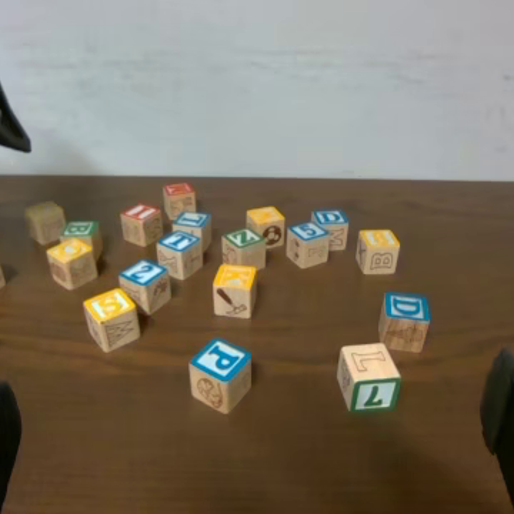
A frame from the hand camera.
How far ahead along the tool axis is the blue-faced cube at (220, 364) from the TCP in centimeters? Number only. 16.2
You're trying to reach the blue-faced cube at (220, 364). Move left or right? left
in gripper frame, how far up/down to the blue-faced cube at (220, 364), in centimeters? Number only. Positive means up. -11.0
